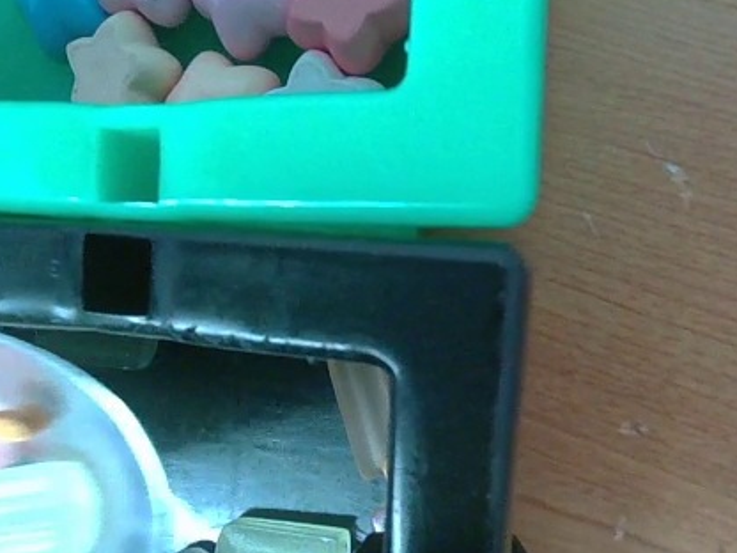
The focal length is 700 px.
### What distance is the point at <645, 13> from the camera at in cm?
12.8

### checking depth order, the point at <668, 280> or the green bin at pixel <472, 151> nearer the camera?
green bin at pixel <472, 151>

### I need to know which of the point at <583, 525> and the point at <217, 119> is farther from the camera.
point at <583, 525>

### The point at <16, 225> closer than 14 centimeters to the lens?
Yes.

### Does the point at <535, 18> appear closer to the camera than the point at <46, 22> in this picture?
Yes.

### distance camera the black tray at pixel <463, 399>
Answer in cm.
6.3

### how far is it the green bin at pixel <472, 151> to the black tray at pixel <463, 399>
Answer in cm.
2.3

